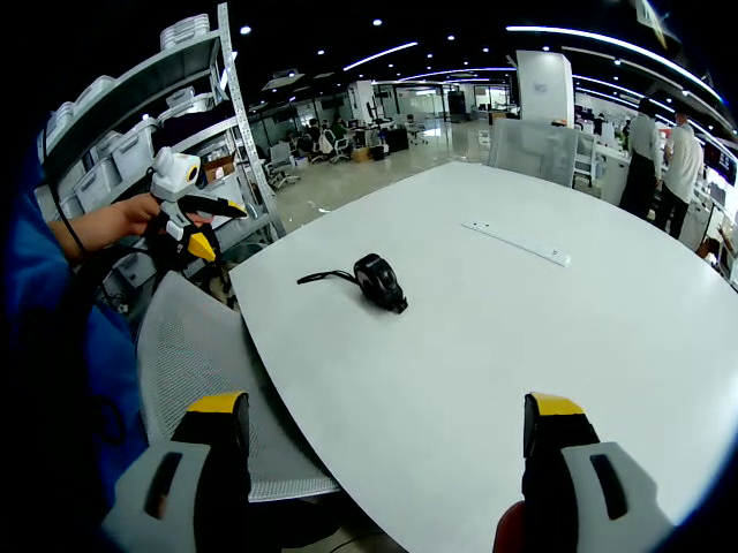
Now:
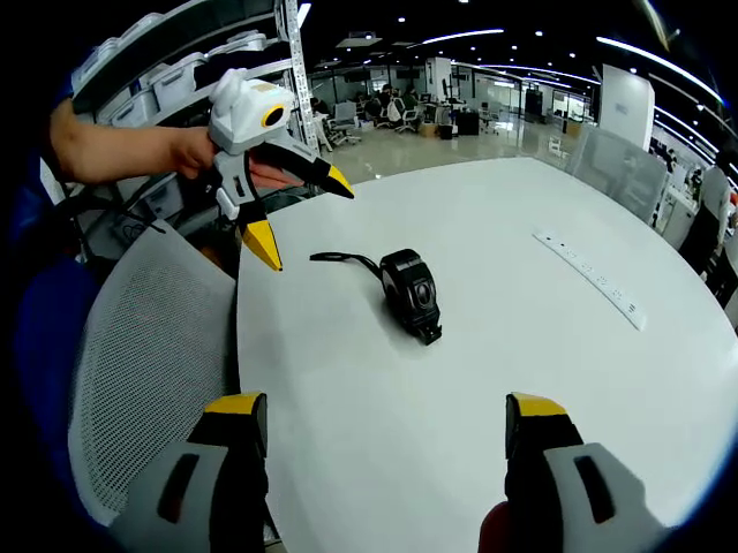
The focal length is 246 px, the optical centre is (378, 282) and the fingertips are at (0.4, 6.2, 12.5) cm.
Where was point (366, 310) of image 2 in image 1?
[350, 304]
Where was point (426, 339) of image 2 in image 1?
[398, 310]
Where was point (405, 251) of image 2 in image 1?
[369, 255]
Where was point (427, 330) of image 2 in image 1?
[397, 303]
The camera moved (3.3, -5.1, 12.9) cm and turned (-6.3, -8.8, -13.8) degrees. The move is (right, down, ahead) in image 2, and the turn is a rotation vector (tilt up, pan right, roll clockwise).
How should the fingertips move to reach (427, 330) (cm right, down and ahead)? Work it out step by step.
In image 1: (397, 303)
Lens distortion: small
Without the rotation = (397, 303) rotated by (6.3, 8.8, 13.8) degrees = (433, 285)
Disparity in y = 285 − 330 = -45 px
Pixels from centre = 285 − 282 = 3 px
Depth = (focal length × move down − pixels from centre × move ahead) / disparity = (246 × (-5.1) − 3 × 12.9) / (-45) = (-1254.6 − 38.7) / (-45) = -1293.3 / (-45) = 28.7 cm
Right of the camera ≈ 5.9 cm
Down from the camera ≈ 5.7 cm
Offset = (right, down, depth) − fingertips = (5.9, 5.7, 28.7) − (0.4, 6.2, 12.5) = (5.5, -0.5, 16.2) cm
Between the fingers? no
